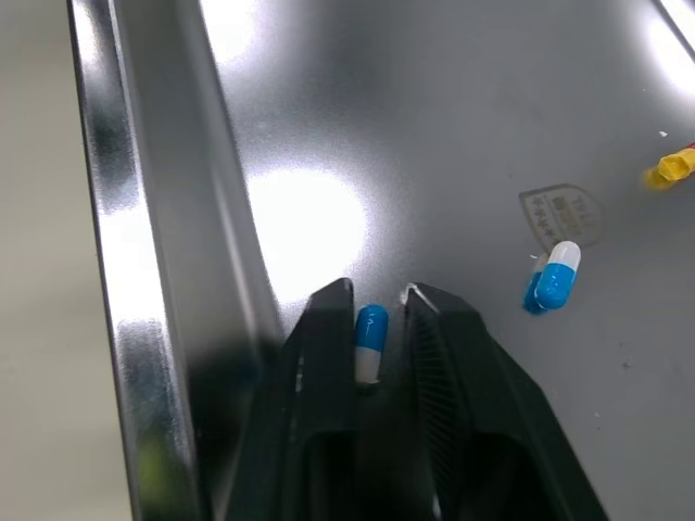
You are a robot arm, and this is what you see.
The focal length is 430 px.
### How much distance separates the camera from pixel 648,357?
0.109 m

### Tell me the distance from the camera to pixel 576,315.
0.111 m

### What's the spatial distance between pixel 302,234 and pixel 576,315?
0.075 m

### How far off is pixel 302,234 from whoever took this picture?
0.110 m

### Depth reading at pixel 359,94?
0.126 m

